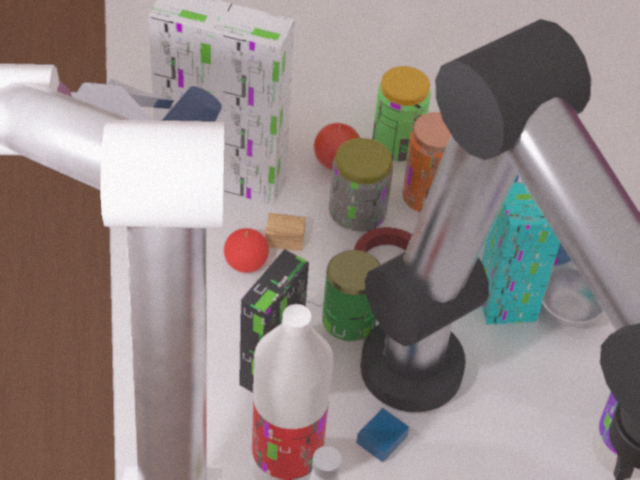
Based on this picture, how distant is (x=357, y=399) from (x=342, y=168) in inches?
12.66

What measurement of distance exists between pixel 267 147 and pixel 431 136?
0.742 ft

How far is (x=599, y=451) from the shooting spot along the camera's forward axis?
173.8cm

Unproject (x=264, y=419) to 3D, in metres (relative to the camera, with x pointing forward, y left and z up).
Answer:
(1.580, 0.063, -0.205)

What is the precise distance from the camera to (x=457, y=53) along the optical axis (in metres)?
2.222

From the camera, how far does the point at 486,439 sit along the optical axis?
1.759 metres

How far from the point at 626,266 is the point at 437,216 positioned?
0.277 metres

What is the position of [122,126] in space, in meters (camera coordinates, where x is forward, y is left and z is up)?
(1.244, 0.178, 0.102)

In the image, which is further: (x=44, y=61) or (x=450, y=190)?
(x=44, y=61)

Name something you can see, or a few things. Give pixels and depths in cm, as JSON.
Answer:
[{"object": "bowl", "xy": [570, 299], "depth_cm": 190.7}, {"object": "can", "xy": [348, 296], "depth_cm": 176.7}]

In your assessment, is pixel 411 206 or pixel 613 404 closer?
pixel 613 404

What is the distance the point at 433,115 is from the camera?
75.76 inches

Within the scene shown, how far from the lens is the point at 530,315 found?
73.60 inches

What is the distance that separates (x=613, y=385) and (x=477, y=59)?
13.26 inches

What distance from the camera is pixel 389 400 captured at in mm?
1768

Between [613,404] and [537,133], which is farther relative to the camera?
[613,404]

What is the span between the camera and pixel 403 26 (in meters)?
2.256

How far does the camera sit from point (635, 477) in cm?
173.4
